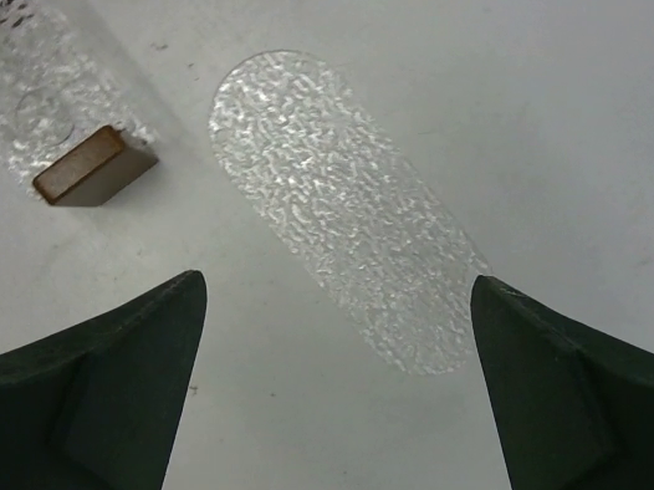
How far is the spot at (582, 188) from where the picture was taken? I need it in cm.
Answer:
Approx. 39.6 cm.
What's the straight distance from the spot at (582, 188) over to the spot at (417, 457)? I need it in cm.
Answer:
Approx. 26.0 cm.
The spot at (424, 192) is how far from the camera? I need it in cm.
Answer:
Approx. 38.5 cm.
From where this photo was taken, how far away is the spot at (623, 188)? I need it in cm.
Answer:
Approx. 39.9 cm.
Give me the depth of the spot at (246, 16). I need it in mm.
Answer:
Approx. 365 mm.
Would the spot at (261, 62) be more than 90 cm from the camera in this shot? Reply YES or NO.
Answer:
NO.
